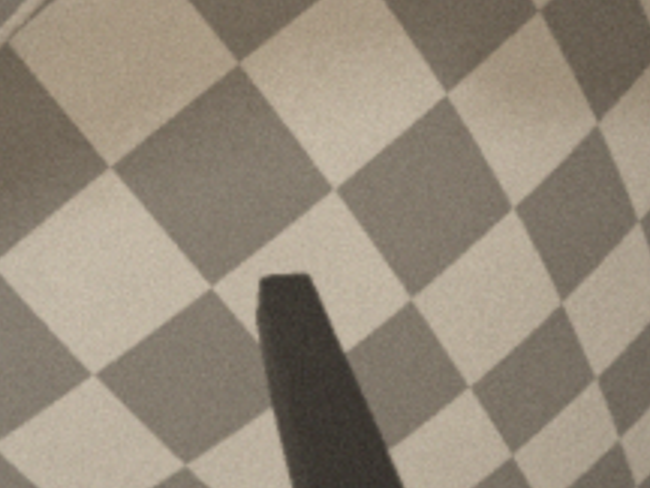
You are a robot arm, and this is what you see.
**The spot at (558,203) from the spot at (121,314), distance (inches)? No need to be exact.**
7 inches

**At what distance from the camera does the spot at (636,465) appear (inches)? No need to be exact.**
11 inches

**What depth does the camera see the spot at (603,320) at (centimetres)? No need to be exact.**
25 centimetres

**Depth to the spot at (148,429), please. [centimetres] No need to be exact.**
20 centimetres

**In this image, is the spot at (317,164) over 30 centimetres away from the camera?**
no

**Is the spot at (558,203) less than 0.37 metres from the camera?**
yes

